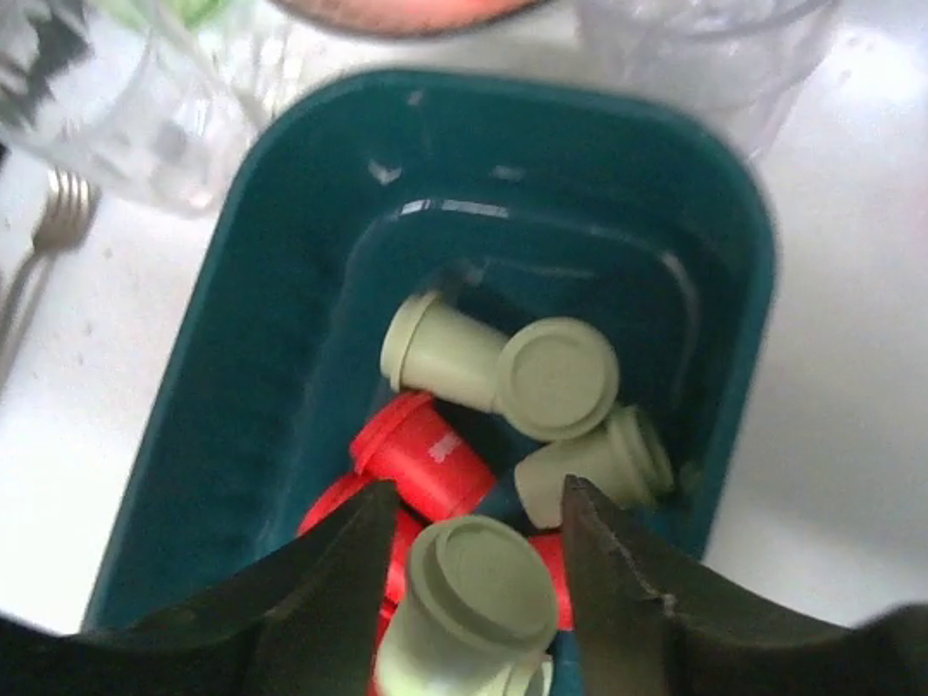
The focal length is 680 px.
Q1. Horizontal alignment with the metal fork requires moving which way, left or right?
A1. left

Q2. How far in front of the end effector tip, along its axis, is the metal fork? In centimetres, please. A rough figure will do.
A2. 19

